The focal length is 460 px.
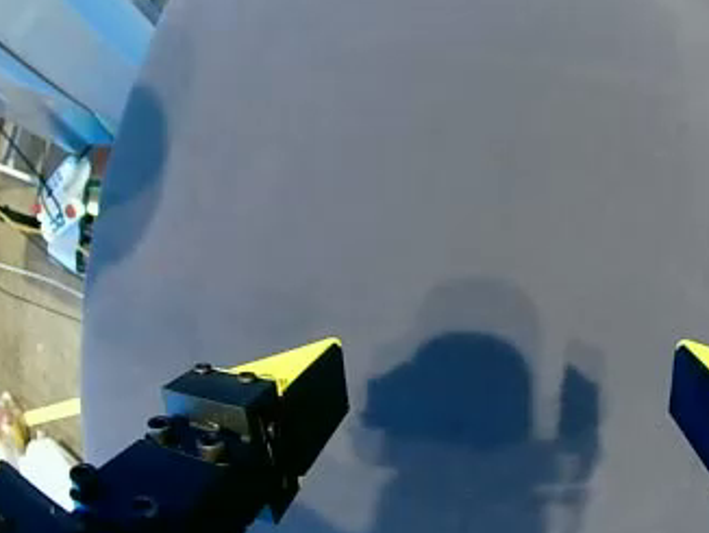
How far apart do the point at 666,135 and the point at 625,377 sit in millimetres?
151

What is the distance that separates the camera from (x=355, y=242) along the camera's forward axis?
10.63 inches

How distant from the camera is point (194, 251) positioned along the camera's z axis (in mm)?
301

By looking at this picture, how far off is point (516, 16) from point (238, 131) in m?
0.21

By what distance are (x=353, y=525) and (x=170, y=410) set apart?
21.6 cm

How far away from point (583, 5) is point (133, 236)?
0.36 meters

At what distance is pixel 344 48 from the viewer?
28.9cm

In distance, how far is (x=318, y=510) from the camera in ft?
0.86

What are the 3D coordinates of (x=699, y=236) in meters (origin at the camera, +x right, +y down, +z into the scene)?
(0.198, -0.011, 0.211)

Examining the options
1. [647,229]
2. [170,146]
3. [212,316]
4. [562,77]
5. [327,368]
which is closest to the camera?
[327,368]

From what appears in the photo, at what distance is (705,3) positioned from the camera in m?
0.22

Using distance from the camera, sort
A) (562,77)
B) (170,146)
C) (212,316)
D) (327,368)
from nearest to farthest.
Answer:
1. (327,368)
2. (562,77)
3. (212,316)
4. (170,146)

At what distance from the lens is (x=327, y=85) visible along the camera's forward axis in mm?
289

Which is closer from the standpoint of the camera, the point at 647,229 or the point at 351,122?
the point at 647,229

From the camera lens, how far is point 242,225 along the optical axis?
0.29 metres

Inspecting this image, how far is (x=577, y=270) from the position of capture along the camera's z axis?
0.23m

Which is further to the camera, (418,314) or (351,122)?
(351,122)

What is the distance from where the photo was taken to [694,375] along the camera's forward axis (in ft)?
0.27

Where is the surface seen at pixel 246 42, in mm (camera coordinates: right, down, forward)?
(-92, -160, 313)

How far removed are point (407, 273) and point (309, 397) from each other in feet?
0.55

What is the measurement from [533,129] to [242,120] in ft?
0.64

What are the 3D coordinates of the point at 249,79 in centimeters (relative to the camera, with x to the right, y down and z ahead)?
(-8.3, -12.7, 30.7)

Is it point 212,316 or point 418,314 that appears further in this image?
point 212,316
